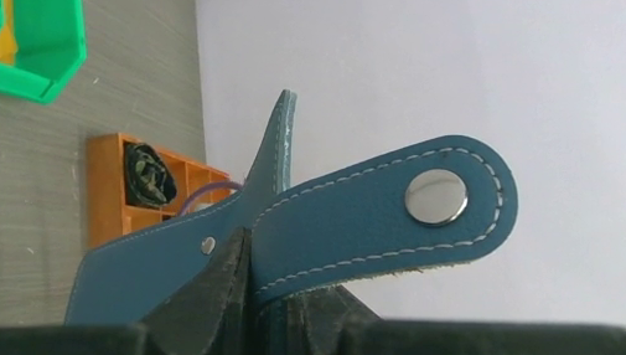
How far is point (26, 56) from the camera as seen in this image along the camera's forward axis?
0.525m

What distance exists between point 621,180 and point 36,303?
2.728ft

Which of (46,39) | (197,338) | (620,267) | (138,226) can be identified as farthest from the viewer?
(620,267)

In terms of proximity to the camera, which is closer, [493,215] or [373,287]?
[493,215]

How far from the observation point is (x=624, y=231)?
84.4 centimetres

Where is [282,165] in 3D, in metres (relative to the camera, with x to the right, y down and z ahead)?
(-0.008, -0.003, 0.141)

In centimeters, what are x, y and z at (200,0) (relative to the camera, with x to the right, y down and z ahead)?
(-22.6, -35.1, 104.9)

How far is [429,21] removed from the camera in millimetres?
951

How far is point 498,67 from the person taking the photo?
91.6 cm

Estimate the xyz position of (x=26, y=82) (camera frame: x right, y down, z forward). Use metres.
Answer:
(-0.272, -0.090, 0.487)

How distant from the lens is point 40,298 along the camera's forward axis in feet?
1.709

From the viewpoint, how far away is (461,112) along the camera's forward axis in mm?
918

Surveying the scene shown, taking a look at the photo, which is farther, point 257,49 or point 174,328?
point 257,49

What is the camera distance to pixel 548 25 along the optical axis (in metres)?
0.909

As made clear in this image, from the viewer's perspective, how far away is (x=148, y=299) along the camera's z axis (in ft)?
0.540

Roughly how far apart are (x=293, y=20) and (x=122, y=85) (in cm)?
39.3

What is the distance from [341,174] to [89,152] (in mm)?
591

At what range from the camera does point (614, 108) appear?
2.858 ft

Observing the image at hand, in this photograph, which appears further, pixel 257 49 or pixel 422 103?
pixel 257 49

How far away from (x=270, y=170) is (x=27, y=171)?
47.9cm

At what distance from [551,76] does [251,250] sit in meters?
0.895

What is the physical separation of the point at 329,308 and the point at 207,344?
1.03 inches

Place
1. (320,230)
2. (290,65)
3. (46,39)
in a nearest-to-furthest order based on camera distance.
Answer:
(320,230), (46,39), (290,65)
